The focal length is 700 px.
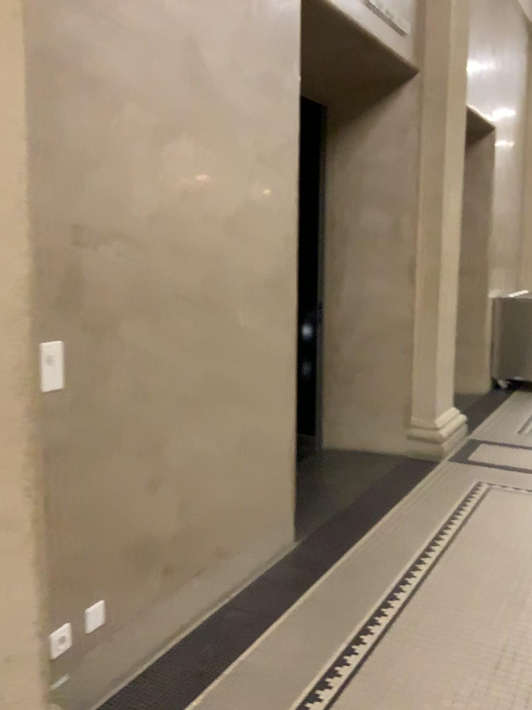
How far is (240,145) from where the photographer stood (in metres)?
2.91

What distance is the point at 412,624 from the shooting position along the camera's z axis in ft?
9.30

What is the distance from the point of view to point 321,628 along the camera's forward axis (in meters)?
2.80

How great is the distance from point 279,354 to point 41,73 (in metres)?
1.76

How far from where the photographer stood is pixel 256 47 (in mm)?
2963

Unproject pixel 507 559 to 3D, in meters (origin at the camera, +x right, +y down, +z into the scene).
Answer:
(1.18, 1.00, 3.42)

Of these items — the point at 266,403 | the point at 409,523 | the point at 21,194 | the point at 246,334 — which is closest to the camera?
the point at 21,194

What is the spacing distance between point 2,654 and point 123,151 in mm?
1505

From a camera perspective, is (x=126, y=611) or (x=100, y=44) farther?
(x=126, y=611)

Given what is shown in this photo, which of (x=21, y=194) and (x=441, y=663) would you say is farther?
(x=441, y=663)

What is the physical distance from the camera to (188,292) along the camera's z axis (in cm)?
267

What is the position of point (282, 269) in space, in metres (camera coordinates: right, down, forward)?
(0.08, -0.41, 3.32)

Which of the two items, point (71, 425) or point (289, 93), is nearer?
point (71, 425)

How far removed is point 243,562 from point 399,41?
3315 millimetres

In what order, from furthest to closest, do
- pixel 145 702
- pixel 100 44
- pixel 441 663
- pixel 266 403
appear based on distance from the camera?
1. pixel 266 403
2. pixel 441 663
3. pixel 145 702
4. pixel 100 44

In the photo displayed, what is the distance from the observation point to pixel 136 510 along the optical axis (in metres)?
2.50

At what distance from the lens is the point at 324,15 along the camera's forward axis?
11.7 feet

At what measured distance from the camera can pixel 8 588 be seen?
1.55m

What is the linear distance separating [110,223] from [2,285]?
840 millimetres

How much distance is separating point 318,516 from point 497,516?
1.01m

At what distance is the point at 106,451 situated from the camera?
2337mm

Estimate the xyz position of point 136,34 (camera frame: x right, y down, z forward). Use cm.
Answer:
(-43, -105, 228)

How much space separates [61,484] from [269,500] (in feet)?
4.75
